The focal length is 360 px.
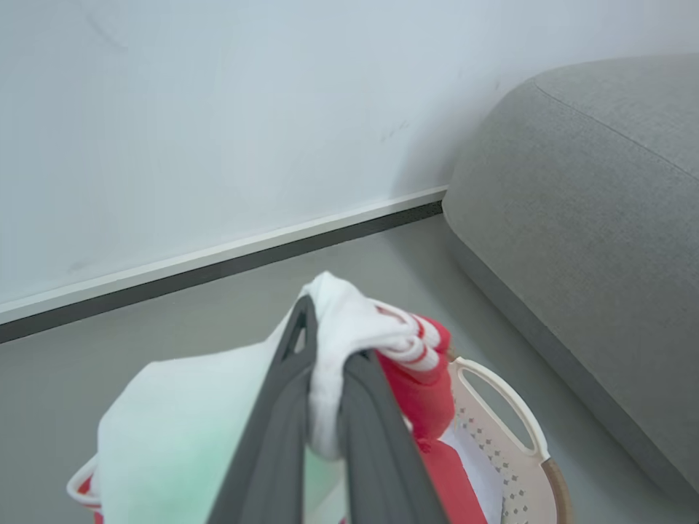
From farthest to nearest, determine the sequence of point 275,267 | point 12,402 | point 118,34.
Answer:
point 275,267 → point 12,402 → point 118,34

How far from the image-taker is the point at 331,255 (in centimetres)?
67.5

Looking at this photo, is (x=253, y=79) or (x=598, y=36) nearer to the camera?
(x=253, y=79)

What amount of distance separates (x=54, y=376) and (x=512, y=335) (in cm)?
69.3

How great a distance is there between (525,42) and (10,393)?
0.920 m

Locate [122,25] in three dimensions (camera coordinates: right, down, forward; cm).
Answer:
(-21.7, -22.9, 32.3)

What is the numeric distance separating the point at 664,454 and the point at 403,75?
56.0cm

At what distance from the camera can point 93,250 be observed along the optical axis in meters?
0.456

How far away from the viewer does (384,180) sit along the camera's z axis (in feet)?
2.128

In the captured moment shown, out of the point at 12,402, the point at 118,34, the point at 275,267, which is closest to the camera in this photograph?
the point at 118,34

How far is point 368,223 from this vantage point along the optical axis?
0.701 metres

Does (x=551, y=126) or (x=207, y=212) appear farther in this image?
(x=207, y=212)

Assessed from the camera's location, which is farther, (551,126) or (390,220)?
(390,220)

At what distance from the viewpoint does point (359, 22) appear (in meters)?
0.440

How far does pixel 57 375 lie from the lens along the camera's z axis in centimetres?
44.8

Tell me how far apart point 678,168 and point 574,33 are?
1.334 ft

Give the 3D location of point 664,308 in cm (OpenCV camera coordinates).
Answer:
(30.1, 4.5, 35.7)

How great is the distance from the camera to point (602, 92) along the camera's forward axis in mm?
421

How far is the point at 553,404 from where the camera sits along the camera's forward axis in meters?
0.519

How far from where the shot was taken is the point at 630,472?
46.5 cm

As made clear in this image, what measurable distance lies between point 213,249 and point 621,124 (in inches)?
21.27

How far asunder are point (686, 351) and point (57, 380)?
2.414ft

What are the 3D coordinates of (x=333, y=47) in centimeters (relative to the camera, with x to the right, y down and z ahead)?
(-2.0, -26.3, 44.3)
